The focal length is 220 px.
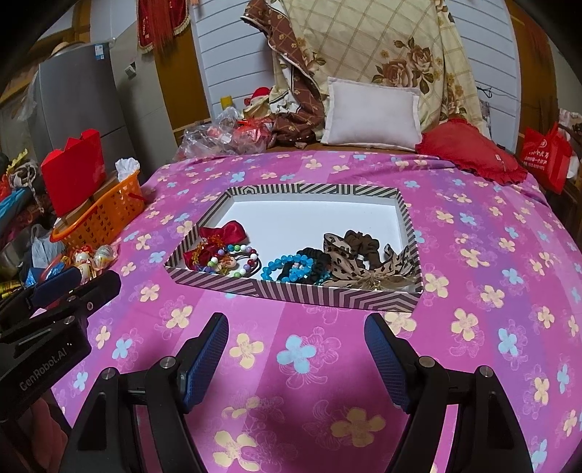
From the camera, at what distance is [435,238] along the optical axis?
30.0 centimetres

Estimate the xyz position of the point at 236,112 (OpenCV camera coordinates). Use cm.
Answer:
(-26.4, -68.5, 87.3)

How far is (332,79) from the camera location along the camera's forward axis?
0.78 m

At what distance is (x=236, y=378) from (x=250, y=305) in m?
0.09

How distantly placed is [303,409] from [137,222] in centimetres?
59.3

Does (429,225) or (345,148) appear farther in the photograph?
(345,148)

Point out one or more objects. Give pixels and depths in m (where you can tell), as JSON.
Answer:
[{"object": "red bow", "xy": [222, 235], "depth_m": 0.336}, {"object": "blue bead bracelet", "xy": [287, 266]}, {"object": "black scrunchie", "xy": [317, 264], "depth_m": 0.253}, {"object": "striped shallow box", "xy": [313, 190], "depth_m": 0.394}, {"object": "multicoloured bead bracelet", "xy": [233, 260]}]

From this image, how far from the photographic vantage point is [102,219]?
1.352 feet

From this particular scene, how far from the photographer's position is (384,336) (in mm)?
84

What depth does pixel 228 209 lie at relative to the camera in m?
0.43

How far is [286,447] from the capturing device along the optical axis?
0.14 metres

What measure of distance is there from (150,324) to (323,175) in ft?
1.50

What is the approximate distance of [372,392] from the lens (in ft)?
0.55

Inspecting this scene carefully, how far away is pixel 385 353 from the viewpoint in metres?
0.08

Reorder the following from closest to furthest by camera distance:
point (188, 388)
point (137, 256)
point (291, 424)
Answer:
point (188, 388) → point (291, 424) → point (137, 256)

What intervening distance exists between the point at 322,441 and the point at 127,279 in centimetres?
39.9

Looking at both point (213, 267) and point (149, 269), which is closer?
point (213, 267)

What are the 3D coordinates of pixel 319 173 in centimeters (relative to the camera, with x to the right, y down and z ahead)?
(6.3, -20.5, 51.1)
